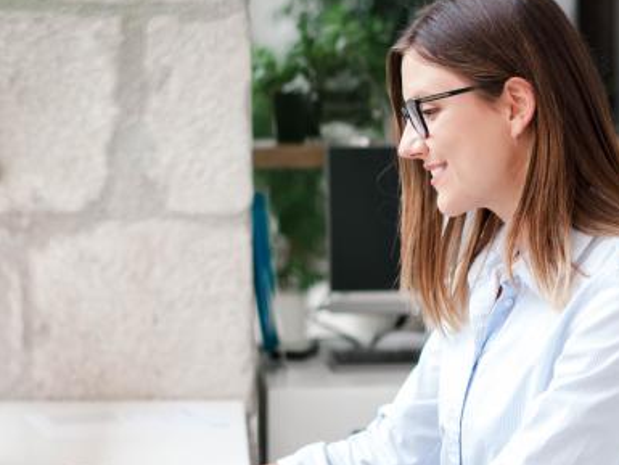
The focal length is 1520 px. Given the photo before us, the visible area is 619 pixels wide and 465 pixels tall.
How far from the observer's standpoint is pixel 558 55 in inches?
64.2

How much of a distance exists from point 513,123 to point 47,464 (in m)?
0.89

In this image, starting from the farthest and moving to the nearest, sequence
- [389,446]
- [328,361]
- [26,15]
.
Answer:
[328,361] → [26,15] → [389,446]

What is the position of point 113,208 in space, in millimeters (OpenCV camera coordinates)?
(-329, -40, 2546)

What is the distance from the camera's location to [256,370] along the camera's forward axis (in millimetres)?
2896

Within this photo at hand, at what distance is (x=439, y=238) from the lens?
1910 mm

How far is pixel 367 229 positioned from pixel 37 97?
77 cm

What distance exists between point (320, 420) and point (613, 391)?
4.42ft

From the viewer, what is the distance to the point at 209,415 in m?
2.47

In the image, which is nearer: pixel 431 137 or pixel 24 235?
pixel 431 137

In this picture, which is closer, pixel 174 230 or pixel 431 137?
pixel 431 137

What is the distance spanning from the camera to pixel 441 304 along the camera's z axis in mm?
1858

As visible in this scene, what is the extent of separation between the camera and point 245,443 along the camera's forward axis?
2.28 m

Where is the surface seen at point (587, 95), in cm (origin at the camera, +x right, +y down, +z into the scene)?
(30, -15, 164)

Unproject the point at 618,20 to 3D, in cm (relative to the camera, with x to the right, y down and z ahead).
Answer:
(106, -73, 527)

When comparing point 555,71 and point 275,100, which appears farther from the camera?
point 275,100

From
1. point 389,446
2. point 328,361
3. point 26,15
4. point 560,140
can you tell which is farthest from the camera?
point 328,361

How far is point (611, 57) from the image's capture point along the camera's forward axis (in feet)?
17.3

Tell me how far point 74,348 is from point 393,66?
3.09 ft

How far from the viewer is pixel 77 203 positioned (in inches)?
99.9

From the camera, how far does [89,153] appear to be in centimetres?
253

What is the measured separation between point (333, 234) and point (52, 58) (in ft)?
2.38

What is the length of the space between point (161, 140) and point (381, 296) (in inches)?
26.5
